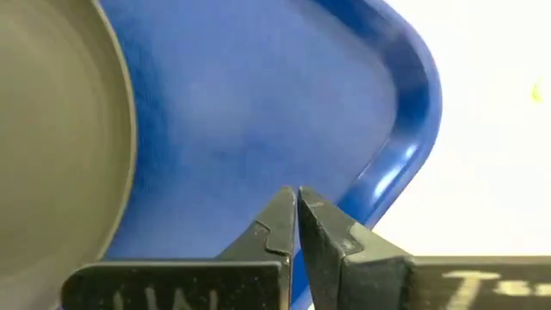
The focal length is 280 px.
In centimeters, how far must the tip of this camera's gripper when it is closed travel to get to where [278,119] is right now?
8.9

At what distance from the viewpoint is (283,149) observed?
0.186 m

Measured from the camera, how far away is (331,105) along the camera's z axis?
189 mm

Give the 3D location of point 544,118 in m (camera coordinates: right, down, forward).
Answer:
(0.198, -0.027, 0.201)

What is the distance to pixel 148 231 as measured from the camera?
0.183 meters

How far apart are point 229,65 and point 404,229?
0.561ft

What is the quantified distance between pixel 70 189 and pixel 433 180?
0.246 m

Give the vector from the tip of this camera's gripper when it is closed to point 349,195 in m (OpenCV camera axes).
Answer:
(0.041, 0.008, 0.078)

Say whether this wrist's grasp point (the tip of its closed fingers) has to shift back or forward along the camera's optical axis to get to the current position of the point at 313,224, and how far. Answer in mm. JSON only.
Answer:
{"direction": "back", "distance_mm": 33}

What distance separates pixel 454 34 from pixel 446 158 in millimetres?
87

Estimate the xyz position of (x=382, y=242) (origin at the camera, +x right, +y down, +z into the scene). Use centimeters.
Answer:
(2.5, 2.0, 6.2)

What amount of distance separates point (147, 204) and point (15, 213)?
0.250ft

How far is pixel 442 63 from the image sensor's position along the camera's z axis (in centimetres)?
19.4

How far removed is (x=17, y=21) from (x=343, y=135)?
0.679ft

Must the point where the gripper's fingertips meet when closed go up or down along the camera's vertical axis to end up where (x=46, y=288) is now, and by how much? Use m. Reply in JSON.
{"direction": "down", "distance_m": 0.065}

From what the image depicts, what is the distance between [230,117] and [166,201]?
6.9 centimetres

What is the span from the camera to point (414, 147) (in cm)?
18.1

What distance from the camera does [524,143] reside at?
20.3cm

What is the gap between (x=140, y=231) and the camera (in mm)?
182

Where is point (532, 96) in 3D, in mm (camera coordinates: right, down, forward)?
(187, -43, 199)

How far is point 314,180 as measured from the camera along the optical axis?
0.186 metres

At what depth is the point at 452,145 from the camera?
20.0 centimetres
